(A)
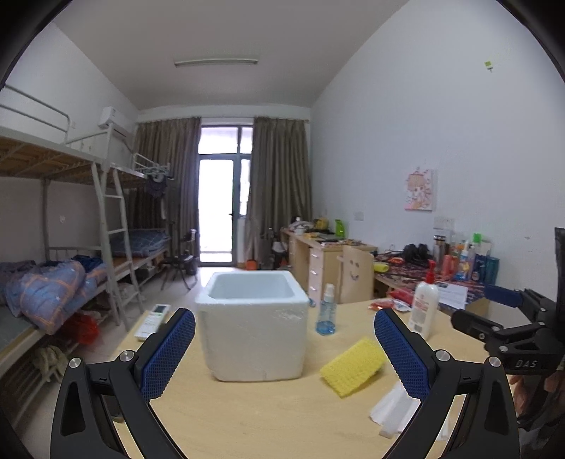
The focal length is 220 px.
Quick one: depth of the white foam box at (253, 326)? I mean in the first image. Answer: ~0.31 metres
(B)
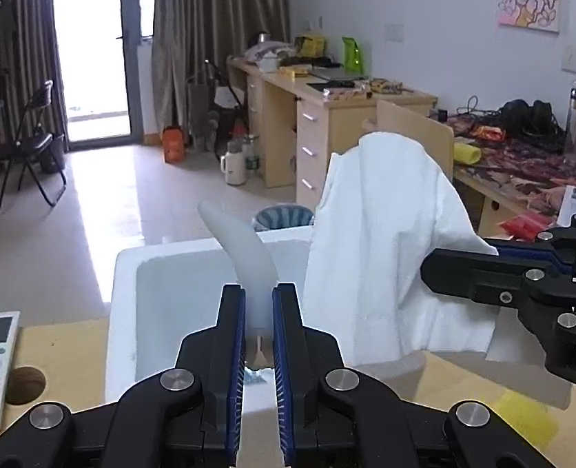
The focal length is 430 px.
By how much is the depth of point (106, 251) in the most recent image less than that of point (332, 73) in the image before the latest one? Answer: 0.43 metres
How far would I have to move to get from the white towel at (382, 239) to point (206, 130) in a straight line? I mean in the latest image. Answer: ~3.21 metres
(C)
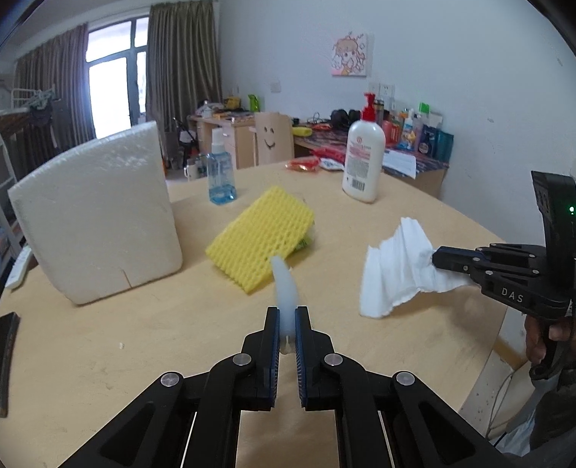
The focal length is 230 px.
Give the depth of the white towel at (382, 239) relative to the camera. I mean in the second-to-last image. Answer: ~0.16 metres
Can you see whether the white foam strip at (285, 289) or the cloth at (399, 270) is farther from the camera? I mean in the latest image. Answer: The cloth
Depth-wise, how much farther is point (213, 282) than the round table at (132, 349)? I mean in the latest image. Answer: ~0.08 metres
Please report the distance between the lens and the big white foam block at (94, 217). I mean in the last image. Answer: ~0.16 metres
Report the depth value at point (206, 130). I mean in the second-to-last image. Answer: ~3.19 metres
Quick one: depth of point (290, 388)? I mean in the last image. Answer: ~0.15 metres
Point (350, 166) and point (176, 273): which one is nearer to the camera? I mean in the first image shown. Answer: Point (350, 166)
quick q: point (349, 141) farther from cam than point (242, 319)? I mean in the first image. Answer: Yes
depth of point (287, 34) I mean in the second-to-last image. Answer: ~3.34 metres
